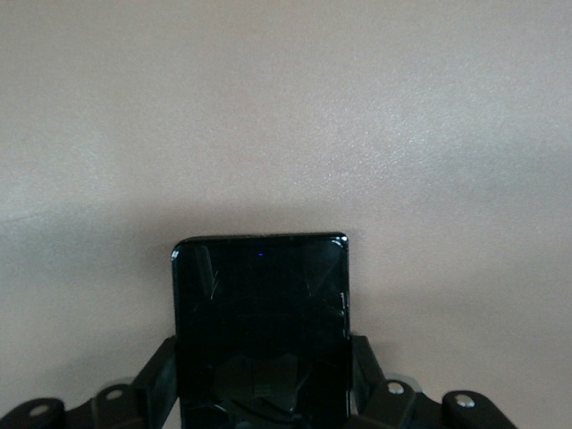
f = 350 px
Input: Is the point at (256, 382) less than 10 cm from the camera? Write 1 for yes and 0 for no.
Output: 0
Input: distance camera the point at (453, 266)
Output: The camera is 15.4 cm from the point at (453, 266).
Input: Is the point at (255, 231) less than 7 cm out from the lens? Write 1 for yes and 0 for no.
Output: 0
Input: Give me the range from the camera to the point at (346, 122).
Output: Roughly 14.7 cm from the viewpoint.
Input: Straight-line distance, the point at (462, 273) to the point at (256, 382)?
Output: It comes to 10.2 cm.
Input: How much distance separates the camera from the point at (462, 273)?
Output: About 15.5 cm.
